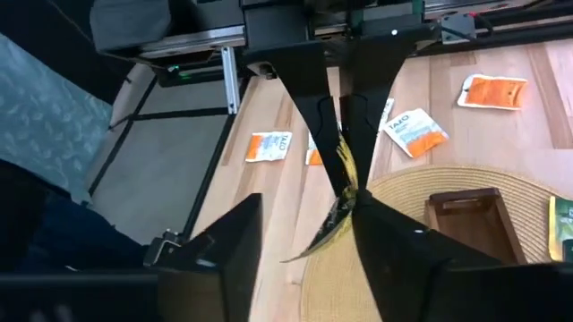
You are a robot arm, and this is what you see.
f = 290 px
Determine the vertical component, in the gripper camera image, of the brown wooden tray at [466, 214]'s offset from the gripper's pointing line.
[A] up: 5.3 in
[B] down: 5.3 in
[B]
L/R offset to the brown wooden tray at [466, 214] from the tips?
[A] left: 8.4 in
[B] right: 8.4 in
[B]
Give me the depth of the brown wooden tray at [466, 214].
[A] 5.4 in
[B] 8.7 in
[C] 22.5 in
[D] 14.0 in
[D]
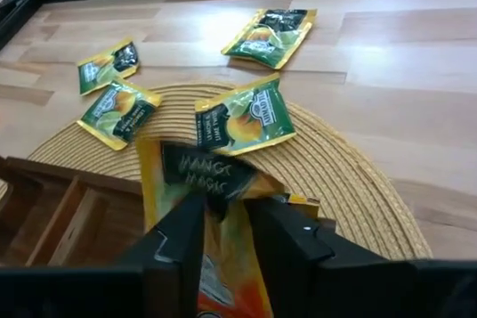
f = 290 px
Determine the vertical component, in the gripper camera image, of the dark label at [217, 175]'s offset from the gripper's pointing line.
Up: 0.6 in.
L/R offset to the green sachet at [266, 43] from the tips?
[A] left: 1.8 in
[B] right: 1.8 in
[B]
Give me the depth of the green sachet at [266, 43].
[A] 35.9 in
[B] 19.5 in
[C] 5.7 in
[D] 10.6 in
[D]
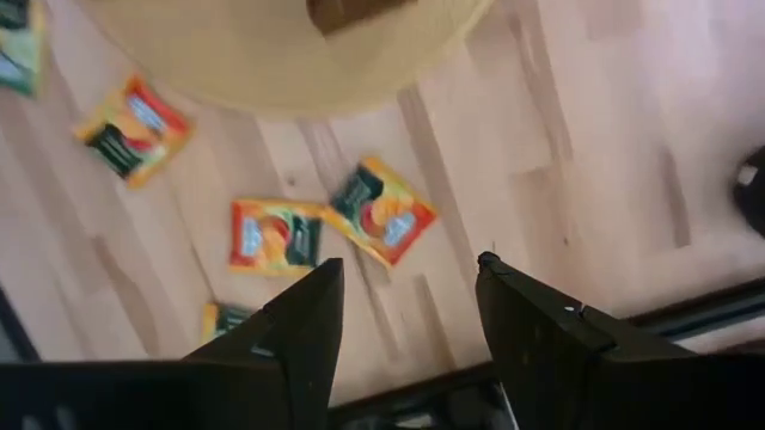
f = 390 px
L/R offset to the orange tea packet at [136, 131] from the tips?
[A] right: 8.2 in
[B] left: 8.2 in
[B]
Give me the depth of the orange tea packet at [136, 131].
[A] 24.1 in
[B] 6.2 in
[C] 12.3 in
[C]
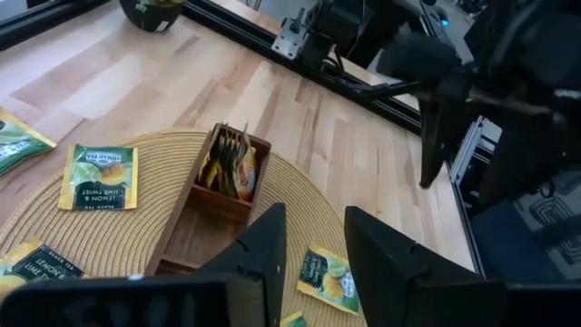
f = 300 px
L/R offset to the wooden tray at [211, 217] from the tips?
[A] left: 4.0 in
[B] right: 4.0 in
[A]
Give me the depth of the wooden tray at [211, 217].
[A] 25.0 in
[B] 12.8 in
[B]
